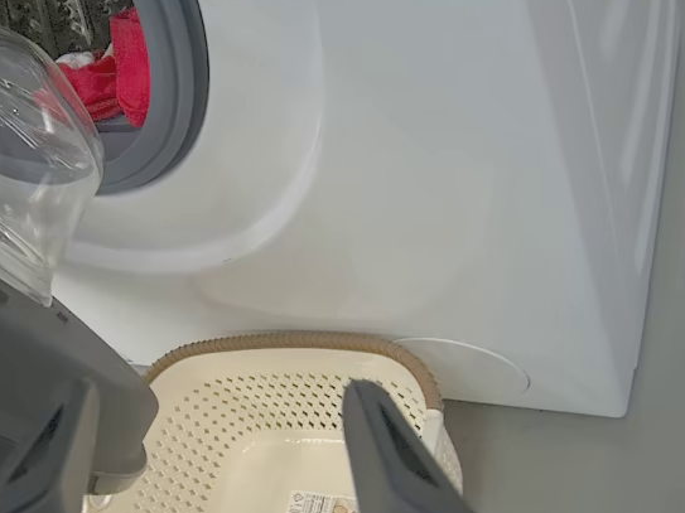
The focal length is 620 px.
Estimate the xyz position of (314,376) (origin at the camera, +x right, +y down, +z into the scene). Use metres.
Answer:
(-0.023, 0.094, 0.490)

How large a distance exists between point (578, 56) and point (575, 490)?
0.337m

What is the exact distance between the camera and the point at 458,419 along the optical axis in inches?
21.46

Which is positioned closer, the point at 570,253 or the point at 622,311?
the point at 570,253

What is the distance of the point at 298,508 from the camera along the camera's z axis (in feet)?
1.838

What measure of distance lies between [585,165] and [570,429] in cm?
28.6

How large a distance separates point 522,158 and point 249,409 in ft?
1.233

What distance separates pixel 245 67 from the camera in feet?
0.977

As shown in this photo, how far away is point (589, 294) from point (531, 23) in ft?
0.518

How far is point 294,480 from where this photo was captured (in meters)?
0.580

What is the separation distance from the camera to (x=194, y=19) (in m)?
0.285

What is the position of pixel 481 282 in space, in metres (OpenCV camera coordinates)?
(0.070, 0.015, 0.349)

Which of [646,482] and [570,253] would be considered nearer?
[570,253]

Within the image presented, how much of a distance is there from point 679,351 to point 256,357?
311mm

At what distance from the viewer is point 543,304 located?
352mm

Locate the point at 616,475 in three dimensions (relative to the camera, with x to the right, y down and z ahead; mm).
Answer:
(190, 157, 481)

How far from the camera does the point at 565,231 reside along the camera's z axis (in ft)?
0.975

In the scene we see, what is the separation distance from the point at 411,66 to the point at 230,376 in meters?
0.355

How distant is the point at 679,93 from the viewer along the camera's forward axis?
634 mm

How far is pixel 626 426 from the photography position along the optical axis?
0.497 meters
